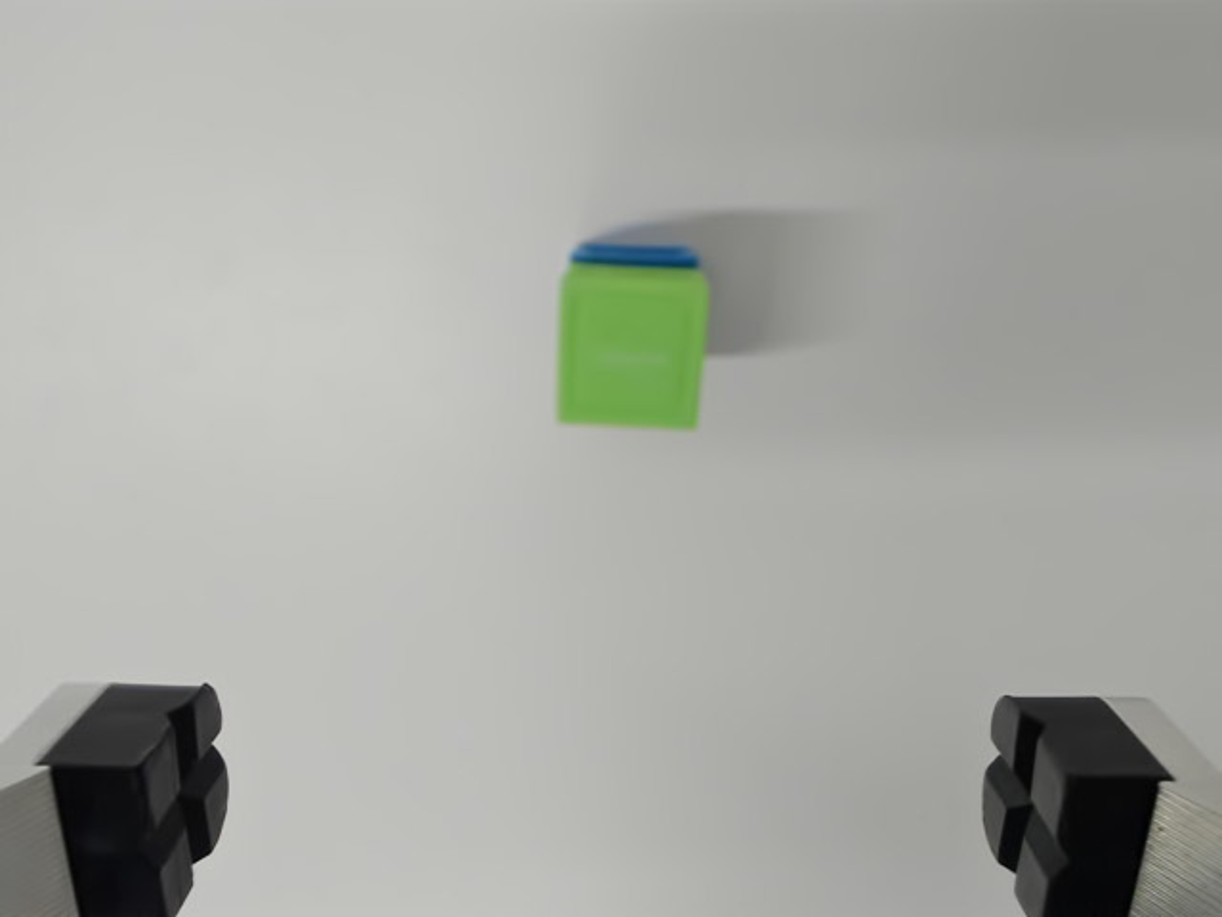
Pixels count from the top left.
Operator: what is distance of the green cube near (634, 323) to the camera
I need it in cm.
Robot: 35.3 cm
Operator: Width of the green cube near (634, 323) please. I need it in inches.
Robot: 2.1 in
